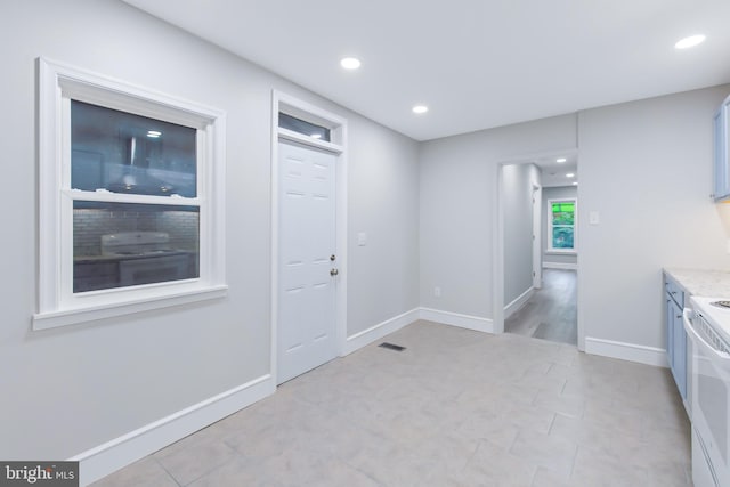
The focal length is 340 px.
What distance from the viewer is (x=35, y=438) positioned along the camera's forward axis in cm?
163

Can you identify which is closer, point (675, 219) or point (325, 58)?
point (325, 58)

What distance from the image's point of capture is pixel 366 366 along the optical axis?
3285 millimetres

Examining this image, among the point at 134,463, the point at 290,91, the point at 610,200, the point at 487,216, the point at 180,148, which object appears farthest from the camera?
the point at 487,216

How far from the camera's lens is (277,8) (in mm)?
1970

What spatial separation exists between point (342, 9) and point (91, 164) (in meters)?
1.67

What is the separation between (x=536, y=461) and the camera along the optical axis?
1943mm

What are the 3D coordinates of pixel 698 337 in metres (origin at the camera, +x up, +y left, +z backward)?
(-0.41, -1.45, -1.47)

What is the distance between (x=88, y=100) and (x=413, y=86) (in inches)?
92.5

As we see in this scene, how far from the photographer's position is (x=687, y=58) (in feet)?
8.25

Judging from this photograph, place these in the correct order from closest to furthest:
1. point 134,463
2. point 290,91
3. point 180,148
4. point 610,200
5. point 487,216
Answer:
point 134,463 < point 180,148 < point 290,91 < point 610,200 < point 487,216

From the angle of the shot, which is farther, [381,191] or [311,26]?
[381,191]

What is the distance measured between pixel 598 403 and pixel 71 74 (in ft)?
13.0

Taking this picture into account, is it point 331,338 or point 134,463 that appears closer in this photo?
point 134,463

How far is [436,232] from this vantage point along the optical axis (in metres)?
4.78

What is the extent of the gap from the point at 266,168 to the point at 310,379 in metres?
1.86

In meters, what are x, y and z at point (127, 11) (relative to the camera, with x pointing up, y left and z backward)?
(1.32, 1.36, -1.93)

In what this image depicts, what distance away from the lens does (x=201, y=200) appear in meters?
2.34

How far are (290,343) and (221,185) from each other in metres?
1.49

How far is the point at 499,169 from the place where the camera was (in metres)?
4.26

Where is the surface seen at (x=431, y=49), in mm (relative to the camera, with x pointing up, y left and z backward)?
(1374, -473, -2398)

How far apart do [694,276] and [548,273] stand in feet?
24.1

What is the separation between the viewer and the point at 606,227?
349 centimetres
